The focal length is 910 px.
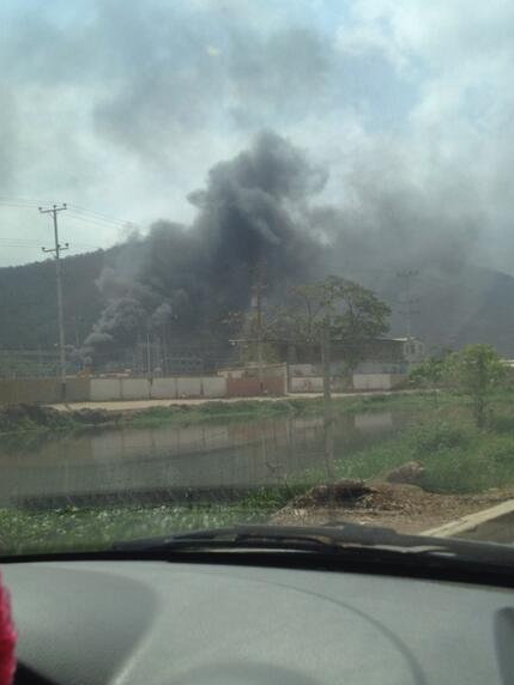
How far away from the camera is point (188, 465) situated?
1179cm

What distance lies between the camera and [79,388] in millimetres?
27096

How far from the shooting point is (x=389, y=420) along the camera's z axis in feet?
53.2

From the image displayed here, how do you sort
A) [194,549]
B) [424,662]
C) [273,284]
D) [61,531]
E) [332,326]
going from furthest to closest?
1. [273,284]
2. [332,326]
3. [61,531]
4. [194,549]
5. [424,662]

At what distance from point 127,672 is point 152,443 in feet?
44.6

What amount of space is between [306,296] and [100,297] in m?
45.9

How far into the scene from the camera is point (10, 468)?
1090cm

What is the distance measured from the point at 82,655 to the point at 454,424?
10.5 meters

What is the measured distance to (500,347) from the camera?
16.7 m

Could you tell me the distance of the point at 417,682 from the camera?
237 centimetres

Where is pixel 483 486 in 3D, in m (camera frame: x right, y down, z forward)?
(2.22, 1.42, 8.88)

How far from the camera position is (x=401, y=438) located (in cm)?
1336

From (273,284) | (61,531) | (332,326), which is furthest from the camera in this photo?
(273,284)

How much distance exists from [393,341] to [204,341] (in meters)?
22.8

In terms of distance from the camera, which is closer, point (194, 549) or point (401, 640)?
point (401, 640)

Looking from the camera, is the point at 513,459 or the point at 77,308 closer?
the point at 513,459

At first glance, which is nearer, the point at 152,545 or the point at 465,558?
the point at 465,558

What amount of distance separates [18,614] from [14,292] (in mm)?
43087

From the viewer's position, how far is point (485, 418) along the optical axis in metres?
13.0

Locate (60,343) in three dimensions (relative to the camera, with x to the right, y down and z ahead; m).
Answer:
(-7.70, 0.03, 36.07)

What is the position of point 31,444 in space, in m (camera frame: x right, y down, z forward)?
(-3.64, 1.66, 14.84)

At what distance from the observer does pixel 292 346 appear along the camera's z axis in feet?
63.9

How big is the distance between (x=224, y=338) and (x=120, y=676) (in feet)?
112
